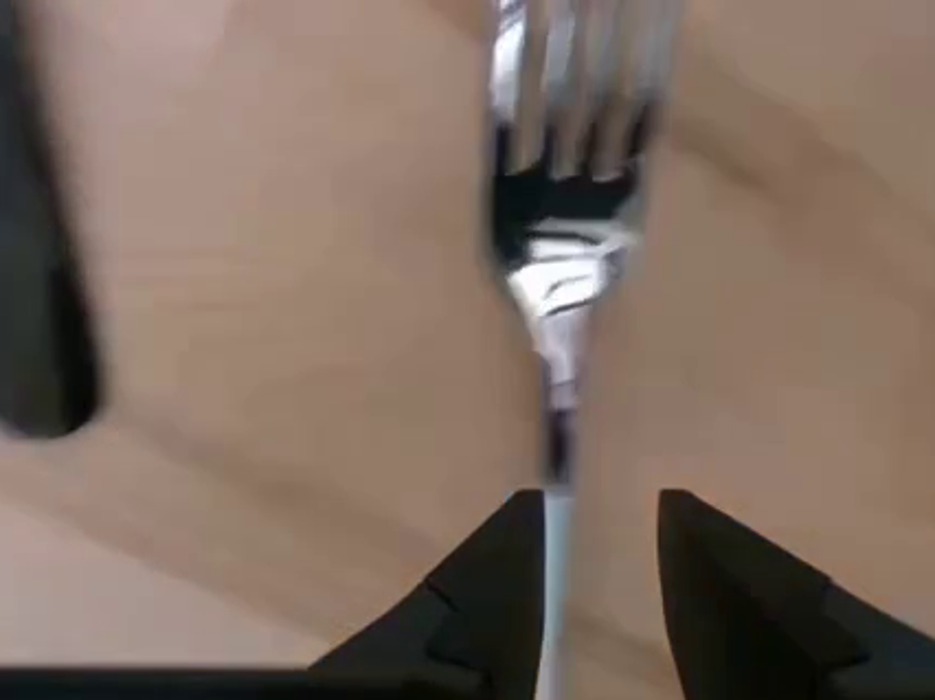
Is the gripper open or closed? The gripper is open, with a gap between its two fingers.
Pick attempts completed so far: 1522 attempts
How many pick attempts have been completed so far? 1522 attempts
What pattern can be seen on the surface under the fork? The surface has a wood-grain look with darker brown streaks.
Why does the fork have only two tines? It doesn't; it has four tines.
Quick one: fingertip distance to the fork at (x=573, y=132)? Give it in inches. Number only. 2.4
